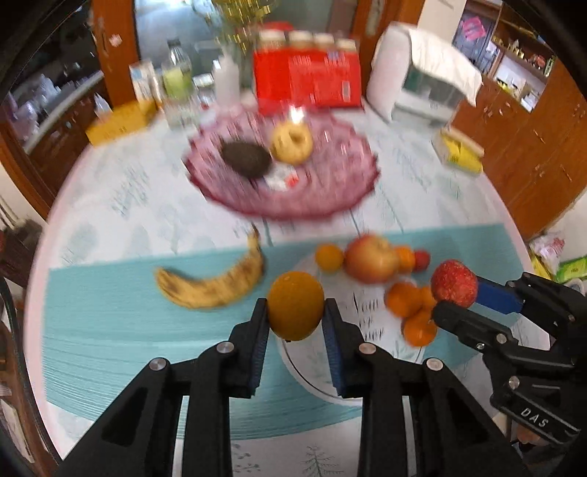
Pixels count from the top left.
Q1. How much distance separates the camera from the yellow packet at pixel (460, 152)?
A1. 16.0 in

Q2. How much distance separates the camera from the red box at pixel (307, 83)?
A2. 15.5 in

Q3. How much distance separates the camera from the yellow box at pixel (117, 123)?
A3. 13.8 in

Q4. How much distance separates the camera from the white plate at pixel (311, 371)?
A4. 8.7 in

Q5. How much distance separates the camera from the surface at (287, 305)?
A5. 4.4 in

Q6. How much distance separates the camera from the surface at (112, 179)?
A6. 12.4 in

